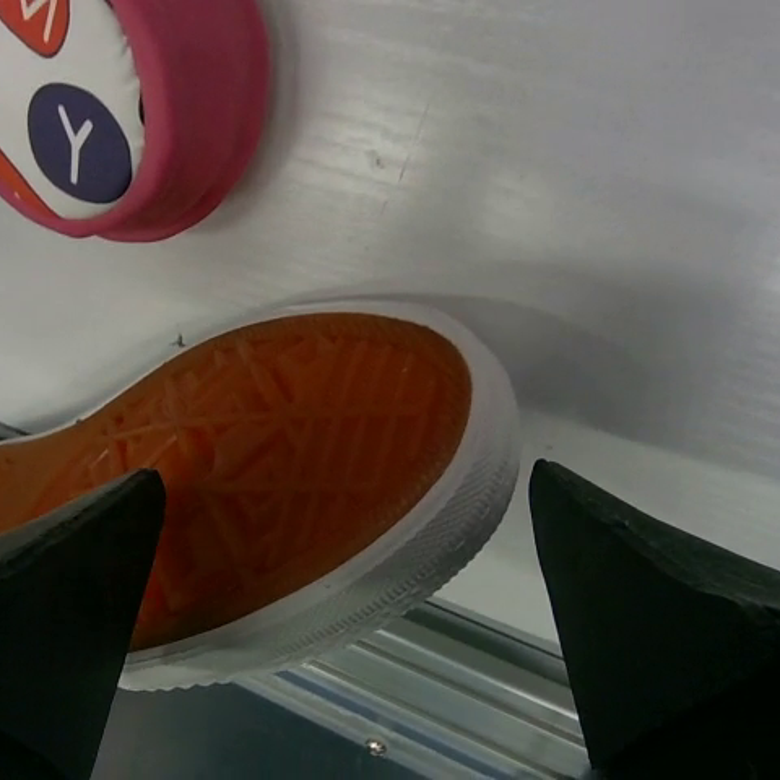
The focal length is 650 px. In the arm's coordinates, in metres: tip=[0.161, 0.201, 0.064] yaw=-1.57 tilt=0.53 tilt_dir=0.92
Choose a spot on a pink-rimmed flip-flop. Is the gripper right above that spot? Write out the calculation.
Pink-rimmed flip-flop: pixel (109, 117)
Spot straight below the gripper: (344, 477)
Offset right in the picture ≈ -0.050 m
Offset up in the picture ≈ 0.076 m
Picture right, in the arm's axes = (cos(yaw), sin(yaw)) = (cos(-1.57), sin(-1.57)) = (0.001, -1.000)
Picture up, in the arm's axes = (-sin(yaw), cos(yaw)) = (1.000, 0.001)
Move = offset right × picture right + offset up × picture up = -0.050 × (0.001, -1.000) + 0.076 × (1.000, 0.001) = (0.076, 0.050) m
New position = tip + move = (0.161, 0.201) + (0.076, 0.050) = (0.237, 0.251) m
Length of the move = √(0.076² + 0.050²) = 0.091 m
Lined up (within 0.02 m)? 0.091 ≥ 0.02, so no
